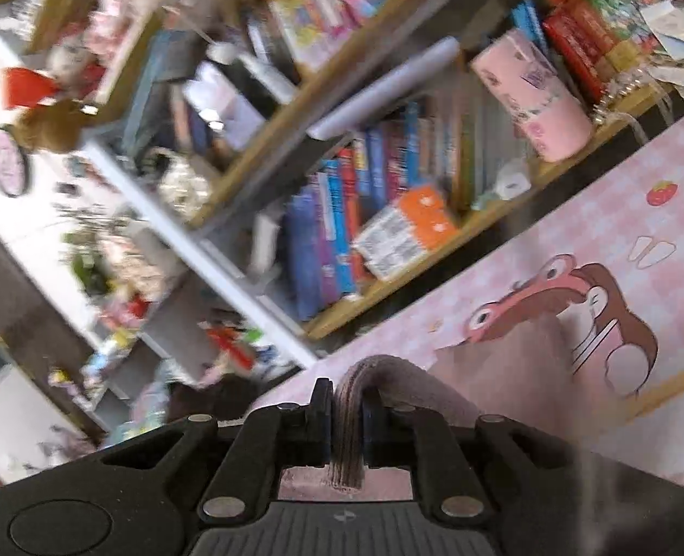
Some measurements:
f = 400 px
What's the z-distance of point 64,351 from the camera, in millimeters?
1724 millimeters
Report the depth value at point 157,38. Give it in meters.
0.503 meters
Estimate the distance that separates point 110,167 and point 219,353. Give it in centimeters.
61.6 centimeters
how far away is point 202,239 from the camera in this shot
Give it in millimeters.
695 millimeters
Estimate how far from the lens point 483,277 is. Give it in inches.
19.3 inches
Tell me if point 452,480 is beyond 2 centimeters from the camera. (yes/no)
yes
